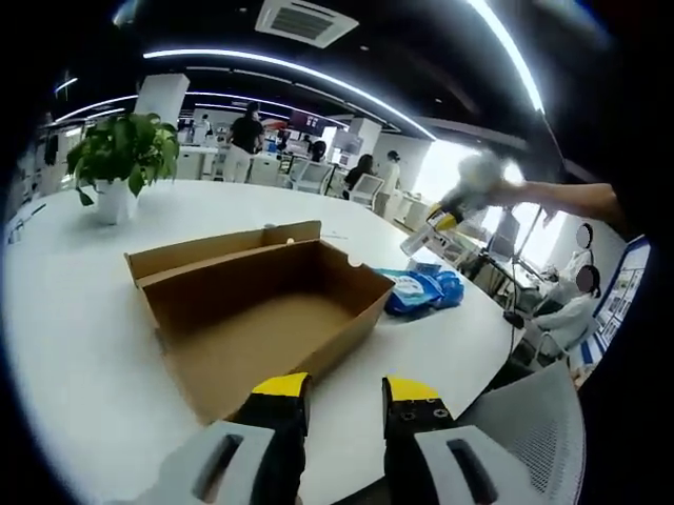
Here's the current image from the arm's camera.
Question: I want to know how far the cardboard shoe box @ column 263, row 316 is from the camera. I need it in meters.
Answer: 0.30 m

Question: Find the depth of the surface at column 265, row 236. I need it in meters.
Answer: 0.45 m

Question: Say the depth of the surface at column 475, row 102. I need it in meters.
Answer: 2.27 m

